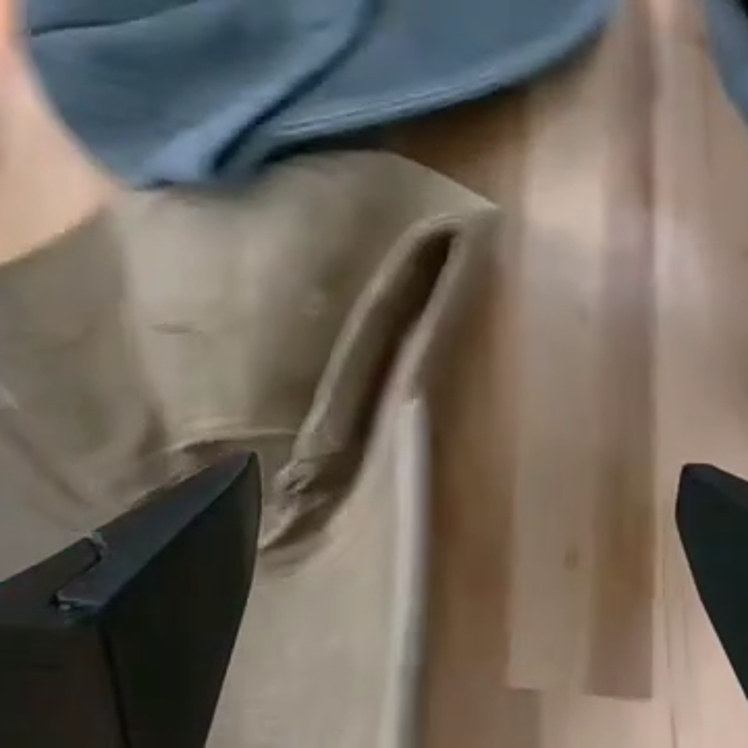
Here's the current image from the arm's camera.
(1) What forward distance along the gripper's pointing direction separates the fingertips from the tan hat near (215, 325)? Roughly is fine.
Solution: About 4in.
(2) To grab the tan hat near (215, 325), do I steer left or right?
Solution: My answer: left.
